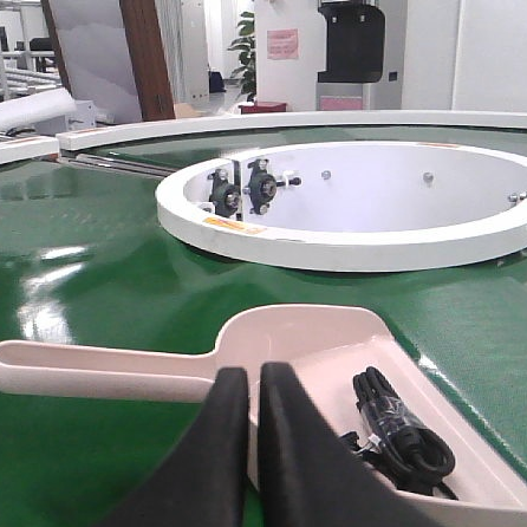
How big is the sideways gap from the hand to the dustpan at pixel (329, 343), and which way? Report lengths in millimetres.
Answer:
It comes to 67 millimeters right.
Estimate the camera's range to the dustpan at pixel (329, 343). Report lengths in millimetres.
Answer:
It's roughly 469 millimeters from the lens.
